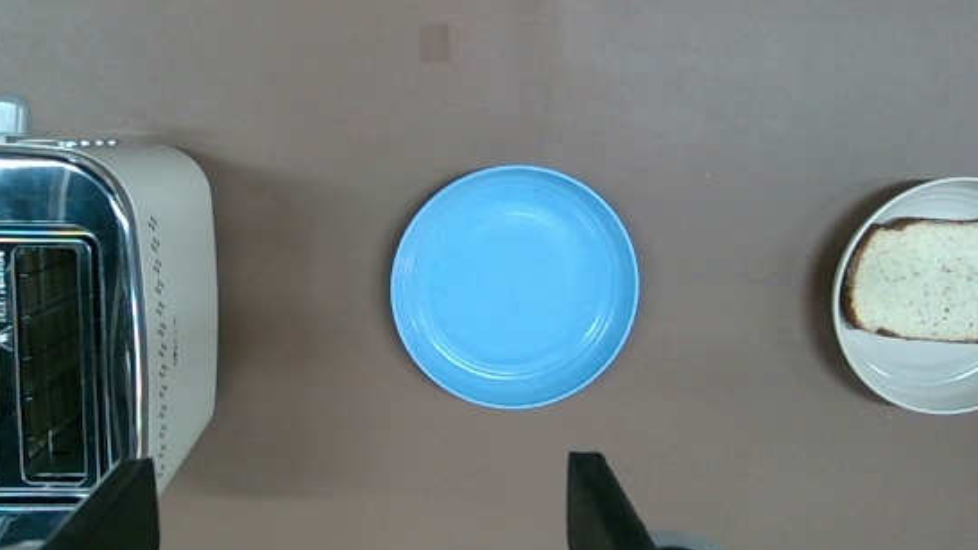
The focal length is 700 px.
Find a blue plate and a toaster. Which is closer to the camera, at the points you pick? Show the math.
Blue plate: at (514, 291), depth ≈ 57.1 cm
Toaster: at (88, 235), depth ≈ 38.4 cm
Comparison: 38.4 < 57.1
Closer: toaster
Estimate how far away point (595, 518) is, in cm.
12.5
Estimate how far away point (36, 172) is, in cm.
37.9
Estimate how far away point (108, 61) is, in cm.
55.2
